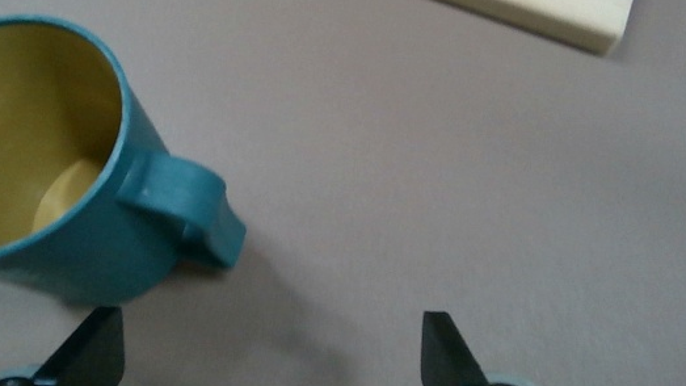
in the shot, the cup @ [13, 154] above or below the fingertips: Above.
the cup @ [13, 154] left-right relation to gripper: Left.
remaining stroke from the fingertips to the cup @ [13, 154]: 1.9 in.
